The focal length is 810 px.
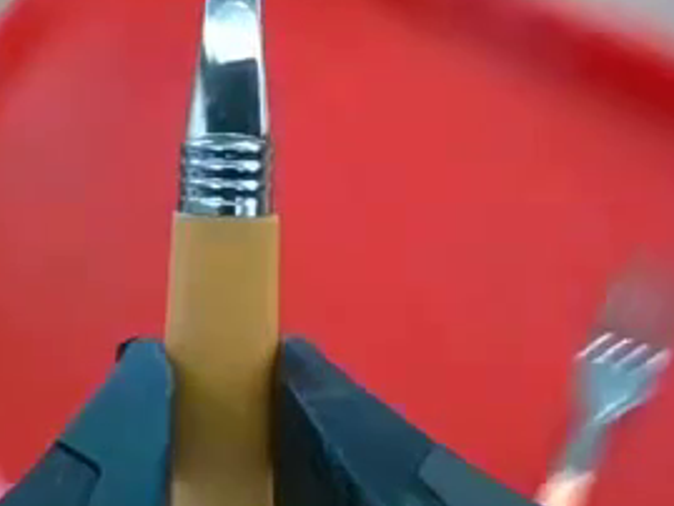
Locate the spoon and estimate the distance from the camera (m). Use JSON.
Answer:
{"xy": [224, 129], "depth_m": 0.103}

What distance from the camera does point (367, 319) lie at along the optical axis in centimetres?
40.3

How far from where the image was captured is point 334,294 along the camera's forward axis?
410 millimetres

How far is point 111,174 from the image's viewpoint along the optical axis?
1.514ft

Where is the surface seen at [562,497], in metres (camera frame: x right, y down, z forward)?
(0.091, 0.102, 0.365)

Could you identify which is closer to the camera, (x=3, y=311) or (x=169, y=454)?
(x=169, y=454)

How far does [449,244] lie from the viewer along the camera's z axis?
406 millimetres

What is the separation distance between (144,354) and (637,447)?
1.031 ft

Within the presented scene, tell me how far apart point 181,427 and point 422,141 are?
34.2 centimetres

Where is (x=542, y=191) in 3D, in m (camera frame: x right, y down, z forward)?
(0.092, -0.028, 0.405)

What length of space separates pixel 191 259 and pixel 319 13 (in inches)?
15.22

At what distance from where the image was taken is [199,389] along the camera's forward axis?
9.8 cm

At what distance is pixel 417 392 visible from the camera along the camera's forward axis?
0.388 meters

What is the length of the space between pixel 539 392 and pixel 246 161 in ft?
0.992

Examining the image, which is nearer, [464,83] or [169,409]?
[169,409]

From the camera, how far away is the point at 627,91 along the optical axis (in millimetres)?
405

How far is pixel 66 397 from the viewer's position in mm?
422
